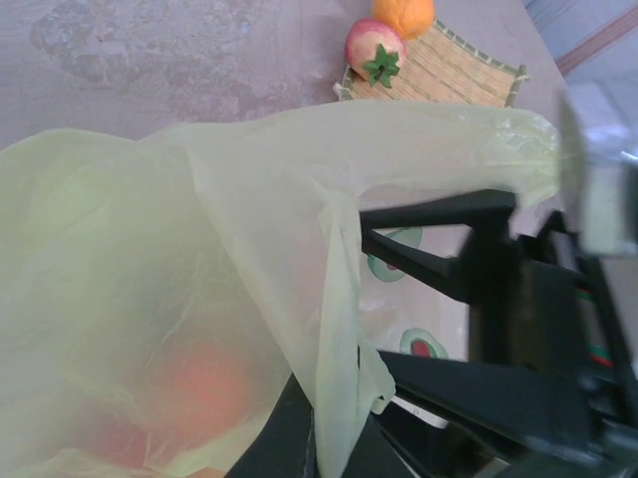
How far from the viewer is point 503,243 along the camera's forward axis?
0.167 meters

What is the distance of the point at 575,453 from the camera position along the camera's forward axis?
8.9cm

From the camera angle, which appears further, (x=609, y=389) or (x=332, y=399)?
(x=609, y=389)

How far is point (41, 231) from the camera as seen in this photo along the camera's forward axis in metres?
0.246

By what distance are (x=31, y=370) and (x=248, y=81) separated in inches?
11.15

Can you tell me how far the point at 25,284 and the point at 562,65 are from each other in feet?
2.550

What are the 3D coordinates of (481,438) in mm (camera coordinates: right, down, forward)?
(44, 54, 102)

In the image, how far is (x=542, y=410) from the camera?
94mm

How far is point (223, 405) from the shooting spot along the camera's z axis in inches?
10.53

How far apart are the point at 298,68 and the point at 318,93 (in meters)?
0.032

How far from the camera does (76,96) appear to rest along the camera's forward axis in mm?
296

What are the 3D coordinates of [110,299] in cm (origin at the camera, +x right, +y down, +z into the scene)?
(-13.9, 4.3, 26.1)

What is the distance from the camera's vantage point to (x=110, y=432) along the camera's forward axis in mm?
243

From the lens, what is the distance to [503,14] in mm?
567

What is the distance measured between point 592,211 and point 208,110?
30.5 centimetres

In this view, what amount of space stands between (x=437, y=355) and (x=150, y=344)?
0.252 metres

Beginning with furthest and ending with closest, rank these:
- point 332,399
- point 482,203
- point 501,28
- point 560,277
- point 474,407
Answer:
point 501,28 → point 482,203 → point 560,277 → point 474,407 → point 332,399

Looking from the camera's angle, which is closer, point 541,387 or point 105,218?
point 541,387

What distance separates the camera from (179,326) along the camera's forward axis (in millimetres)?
274

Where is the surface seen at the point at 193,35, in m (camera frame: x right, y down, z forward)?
(-0.111, -0.184, 0.352)

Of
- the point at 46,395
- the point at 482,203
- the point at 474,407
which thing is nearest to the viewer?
the point at 474,407

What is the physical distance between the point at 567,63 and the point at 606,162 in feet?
2.244

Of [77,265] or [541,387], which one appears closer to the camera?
[541,387]
